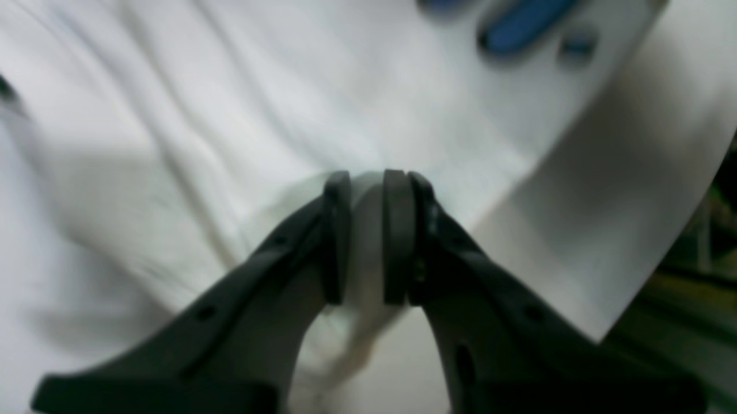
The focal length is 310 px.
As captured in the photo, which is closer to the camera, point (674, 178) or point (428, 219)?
point (428, 219)

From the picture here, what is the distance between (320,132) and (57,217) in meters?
0.119

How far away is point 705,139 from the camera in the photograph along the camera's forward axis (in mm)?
161

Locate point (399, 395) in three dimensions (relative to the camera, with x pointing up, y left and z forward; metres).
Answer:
(-0.087, -0.012, 0.146)

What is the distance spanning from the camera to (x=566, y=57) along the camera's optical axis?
141 millimetres

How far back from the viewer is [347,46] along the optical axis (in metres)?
0.134

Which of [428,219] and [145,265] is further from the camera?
[145,265]

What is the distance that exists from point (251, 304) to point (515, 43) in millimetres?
145

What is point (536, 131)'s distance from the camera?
0.484 ft

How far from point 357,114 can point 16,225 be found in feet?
0.517

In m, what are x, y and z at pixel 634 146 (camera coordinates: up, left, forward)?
(0.032, -0.131, 0.156)

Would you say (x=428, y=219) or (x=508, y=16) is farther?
(x=508, y=16)

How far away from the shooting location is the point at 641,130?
0.155 meters

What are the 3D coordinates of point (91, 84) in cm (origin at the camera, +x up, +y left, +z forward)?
(5.3, 11.8, 12.9)

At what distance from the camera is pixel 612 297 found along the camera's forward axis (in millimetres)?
164

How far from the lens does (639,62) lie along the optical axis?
0.148 m

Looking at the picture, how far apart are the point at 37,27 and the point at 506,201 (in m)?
0.217

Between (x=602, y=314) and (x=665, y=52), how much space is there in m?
0.135

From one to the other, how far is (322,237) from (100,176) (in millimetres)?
110

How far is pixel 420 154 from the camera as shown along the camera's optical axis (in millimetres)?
144

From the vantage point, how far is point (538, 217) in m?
0.152
